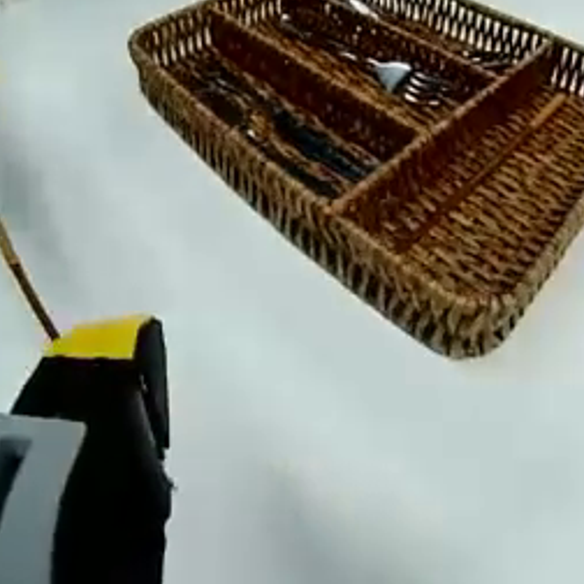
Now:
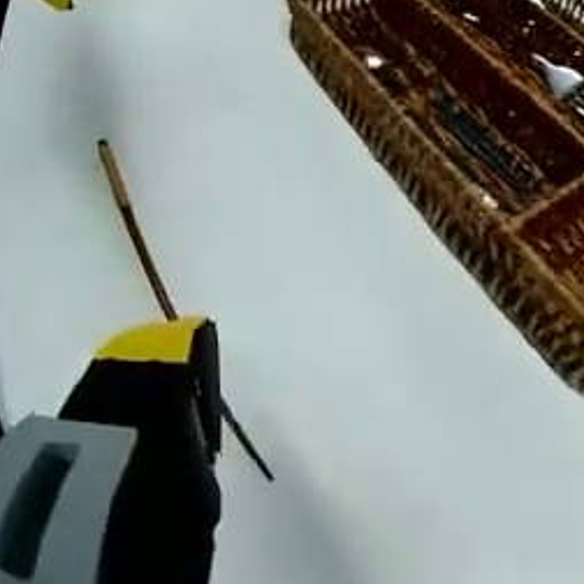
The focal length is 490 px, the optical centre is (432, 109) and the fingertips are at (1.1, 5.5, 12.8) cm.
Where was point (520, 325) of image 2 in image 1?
[371, 302]
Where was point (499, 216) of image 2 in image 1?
[320, 202]
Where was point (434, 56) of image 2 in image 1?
[270, 79]
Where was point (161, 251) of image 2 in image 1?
[49, 296]
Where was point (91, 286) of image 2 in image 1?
out of view
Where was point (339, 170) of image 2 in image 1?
[192, 197]
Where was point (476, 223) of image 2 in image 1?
[306, 214]
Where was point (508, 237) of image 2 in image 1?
[331, 218]
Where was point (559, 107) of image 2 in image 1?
[387, 98]
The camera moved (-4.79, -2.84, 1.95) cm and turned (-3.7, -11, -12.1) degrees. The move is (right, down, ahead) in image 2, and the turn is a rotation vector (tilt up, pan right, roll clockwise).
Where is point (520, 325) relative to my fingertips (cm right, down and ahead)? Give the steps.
Same point in image 1: (371, 302)
Lens distortion: too large to triangulate
Depth by eye ≈ 23.2 cm
Right of the camera ≈ 4.5 cm
Down from the camera ≈ 11.1 cm
From the fingertips = (right, down, depth) - fingertips = (4.5, 11.1, 23.2) - (1.1, 5.5, 12.8) = (3.4, 5.6, 10.4) cm
Would closing now pinch that exact spot? no
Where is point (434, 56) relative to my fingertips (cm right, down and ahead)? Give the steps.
Same point in image 1: (270, 79)
Lens distortion: too large to triangulate
Depth by eye ≈ 36.9 cm
Right of the camera = (x - centre x) · depth / focal length = (434 - 432) · 36.9 / 490 = 0.2 cm
Down from the camera = (y - centre y) · depth / focal length = (56 - 109) · 36.9 / 490 = -4.0 cm
From the fingertips = (right, down, depth) - fingertips = (0.2, -4.0, 36.9) - (1.1, 5.5, 12.8) = (-0.9, -9.5, 24.1) cm
Would closing now pinch that exact spot? no
